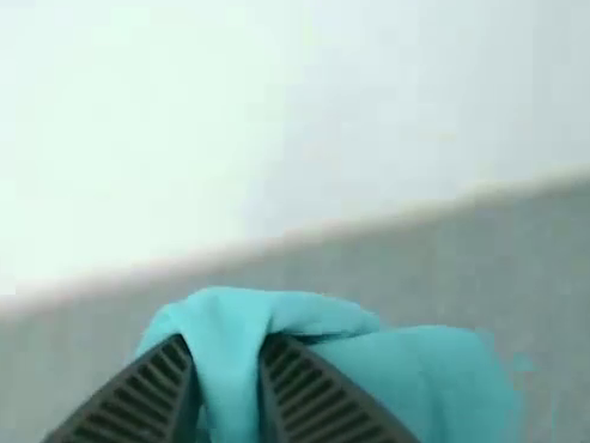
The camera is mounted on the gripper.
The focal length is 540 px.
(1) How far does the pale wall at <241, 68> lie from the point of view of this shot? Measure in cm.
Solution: Around 40.4 centimetres.
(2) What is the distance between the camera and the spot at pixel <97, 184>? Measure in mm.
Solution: That's 443 millimetres.
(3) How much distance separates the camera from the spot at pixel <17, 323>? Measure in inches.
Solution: The depth is 19.8 inches.
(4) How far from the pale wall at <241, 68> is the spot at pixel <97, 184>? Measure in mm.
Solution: Just about 155 millimetres.
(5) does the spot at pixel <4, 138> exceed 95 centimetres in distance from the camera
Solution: No
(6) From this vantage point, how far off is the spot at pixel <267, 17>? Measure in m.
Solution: Depth: 0.386 metres.
